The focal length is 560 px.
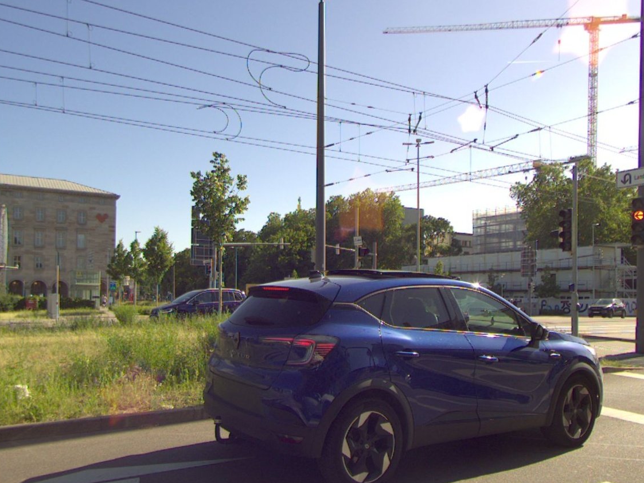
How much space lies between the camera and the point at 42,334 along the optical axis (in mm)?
14019

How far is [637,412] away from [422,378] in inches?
161

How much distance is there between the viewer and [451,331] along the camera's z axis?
4778 mm

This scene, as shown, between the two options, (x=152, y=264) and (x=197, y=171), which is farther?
(x=152, y=264)

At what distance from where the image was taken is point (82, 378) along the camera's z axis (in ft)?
22.5

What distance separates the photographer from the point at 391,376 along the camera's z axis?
4.21 metres

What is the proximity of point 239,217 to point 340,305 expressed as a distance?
658 inches

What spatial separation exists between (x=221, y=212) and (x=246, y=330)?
16645 millimetres

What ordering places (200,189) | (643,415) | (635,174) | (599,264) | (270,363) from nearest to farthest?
1. (270,363)
2. (643,415)
3. (635,174)
4. (200,189)
5. (599,264)

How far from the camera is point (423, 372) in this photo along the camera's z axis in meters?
4.44

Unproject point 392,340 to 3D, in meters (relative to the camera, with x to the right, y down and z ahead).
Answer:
(0.53, 0.72, 4.28)

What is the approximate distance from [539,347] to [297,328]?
103 inches

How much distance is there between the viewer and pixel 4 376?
6.95 m

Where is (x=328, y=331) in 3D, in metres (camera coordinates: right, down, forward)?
(0.04, 0.62, 4.02)

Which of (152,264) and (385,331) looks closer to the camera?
(385,331)

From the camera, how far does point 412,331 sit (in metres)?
4.47

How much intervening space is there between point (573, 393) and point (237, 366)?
3463mm

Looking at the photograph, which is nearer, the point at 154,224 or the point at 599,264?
the point at 154,224

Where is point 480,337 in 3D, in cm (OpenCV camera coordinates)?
(136, 80, 501)

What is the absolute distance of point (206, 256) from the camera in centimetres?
3309

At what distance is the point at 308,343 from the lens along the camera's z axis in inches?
155

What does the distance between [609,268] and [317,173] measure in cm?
6547

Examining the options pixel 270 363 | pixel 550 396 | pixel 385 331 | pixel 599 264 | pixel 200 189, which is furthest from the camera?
pixel 599 264
